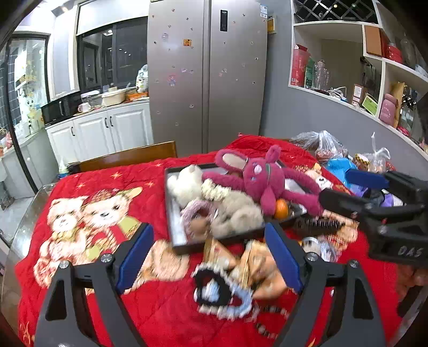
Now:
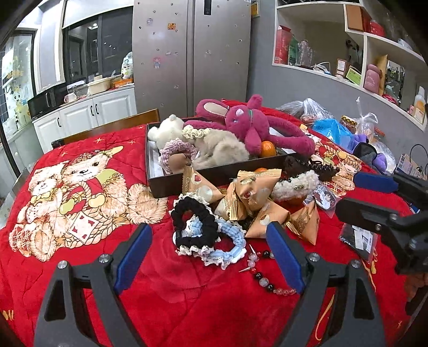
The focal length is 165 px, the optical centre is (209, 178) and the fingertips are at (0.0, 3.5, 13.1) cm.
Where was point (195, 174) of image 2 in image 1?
[214, 245]
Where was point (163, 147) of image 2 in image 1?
[184, 207]
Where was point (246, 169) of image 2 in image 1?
[259, 237]
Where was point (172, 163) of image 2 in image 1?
[194, 229]
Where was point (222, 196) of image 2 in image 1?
[236, 264]
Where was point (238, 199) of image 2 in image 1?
[250, 271]
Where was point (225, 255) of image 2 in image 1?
[235, 309]
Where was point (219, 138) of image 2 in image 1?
[238, 206]
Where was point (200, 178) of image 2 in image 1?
[219, 249]
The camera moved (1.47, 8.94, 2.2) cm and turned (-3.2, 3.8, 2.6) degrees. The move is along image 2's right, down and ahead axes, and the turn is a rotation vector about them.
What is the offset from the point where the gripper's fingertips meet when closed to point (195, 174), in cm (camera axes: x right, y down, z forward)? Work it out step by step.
Same point in image 1: (214, 245)
Lens distortion: too large to triangulate
Depth by eye ≈ 20.6 cm
Right of the camera = (x - centre x) * depth / focal length = (195 - 209) * 20.6 / 165 = -1.7 cm
Down from the camera = (y - centre y) * depth / focal length = (174 - 178) * 20.6 / 165 = -0.5 cm
From the fingertips = (right, down, depth) - fingertips = (-1.7, -0.5, 20.6) - (0.0, 3.5, 13.1) = (-1.7, -4.0, 7.5) cm
Would closing now pinch that exact spot? no
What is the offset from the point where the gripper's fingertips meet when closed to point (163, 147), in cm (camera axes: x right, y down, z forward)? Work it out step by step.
Same point in image 1: (184, 207)
Lens distortion: small
Without the rotation = (184, 207) rotated by (3.2, -3.8, -2.6) degrees = (174, 199)
Shift in y = 199 - 147 = 52 px
Pixels from centre = 199 - 178 = 21 px
Depth = (focal length * move down - pixels from centre * move ahead) / shift = (165 * 8.94 - 21 * 2.2) / 52 = (1475.1 - 46.2) / 52 = 1428.9 / 52 = 27.5 cm
Right of the camera ≈ -8.0 cm
Down from the camera ≈ -5.5 cm
From the fingertips = (right, down, depth) - fingertips = (-8.0, -5.5, 27.5) - (0.0, 3.5, 13.1) = (-8.0, -9.0, 14.4) cm
Would closing now pinch that exact spot? no
